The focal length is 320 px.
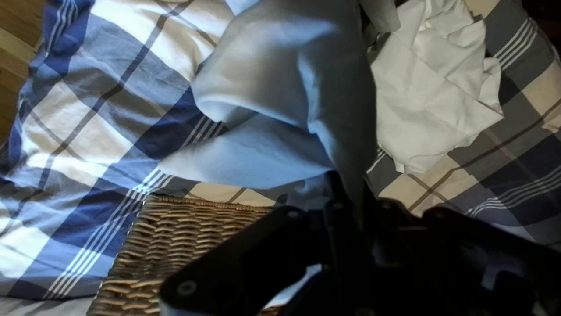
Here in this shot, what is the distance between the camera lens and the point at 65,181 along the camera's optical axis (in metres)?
0.569

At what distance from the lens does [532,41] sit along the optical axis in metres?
0.497

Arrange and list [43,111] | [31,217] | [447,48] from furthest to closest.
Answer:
[31,217] → [43,111] → [447,48]

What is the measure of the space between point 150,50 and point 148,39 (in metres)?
0.015

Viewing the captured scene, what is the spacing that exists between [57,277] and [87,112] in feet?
1.344

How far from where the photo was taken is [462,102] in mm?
466

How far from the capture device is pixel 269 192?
0.650 meters

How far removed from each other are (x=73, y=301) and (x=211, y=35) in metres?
0.668

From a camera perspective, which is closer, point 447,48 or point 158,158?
point 447,48

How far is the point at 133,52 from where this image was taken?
1.524ft

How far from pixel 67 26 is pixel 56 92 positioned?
0.346 feet

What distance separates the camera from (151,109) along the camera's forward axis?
51.2 cm

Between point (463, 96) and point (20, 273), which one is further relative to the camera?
point (20, 273)

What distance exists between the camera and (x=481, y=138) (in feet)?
1.977

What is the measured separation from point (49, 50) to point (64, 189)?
0.236 metres

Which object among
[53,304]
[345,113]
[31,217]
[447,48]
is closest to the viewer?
[345,113]

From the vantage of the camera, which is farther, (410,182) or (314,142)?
(410,182)

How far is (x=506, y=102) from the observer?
1.824ft

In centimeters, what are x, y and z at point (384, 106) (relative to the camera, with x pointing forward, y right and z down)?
(47.4, 14.9, -7.8)

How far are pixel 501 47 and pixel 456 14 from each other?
0.127 m

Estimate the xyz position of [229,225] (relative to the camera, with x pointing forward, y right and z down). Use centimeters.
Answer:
(61.2, -10.1, 12.7)

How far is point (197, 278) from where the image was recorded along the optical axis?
8.8cm

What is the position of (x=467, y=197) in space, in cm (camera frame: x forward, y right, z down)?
(68.9, 39.6, 8.2)
